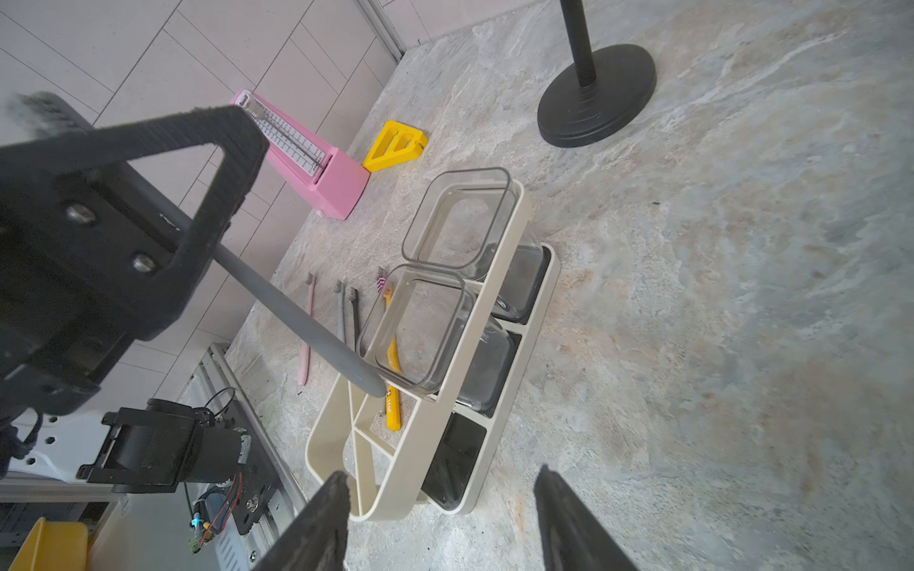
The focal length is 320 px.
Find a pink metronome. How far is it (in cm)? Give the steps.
Position in the image: (341, 182)
Edge pixels: (279, 172), (309, 131)
Span in the image = √((309 - 279)² + (172 - 131)²) = 51 px
Physical span ≈ 8.0 cm
Depth = focal length · physical span / span in the image = 320 · 8.0 / 51 = 50.2 cm
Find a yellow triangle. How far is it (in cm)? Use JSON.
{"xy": [396, 145], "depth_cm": 53.6}
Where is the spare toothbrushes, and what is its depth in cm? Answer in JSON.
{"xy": [341, 300], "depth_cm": 47.1}
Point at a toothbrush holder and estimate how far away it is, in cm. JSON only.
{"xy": [396, 469], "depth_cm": 18.4}
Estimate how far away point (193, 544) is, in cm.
40.7
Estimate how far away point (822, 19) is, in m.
0.256
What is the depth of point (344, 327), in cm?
44.7
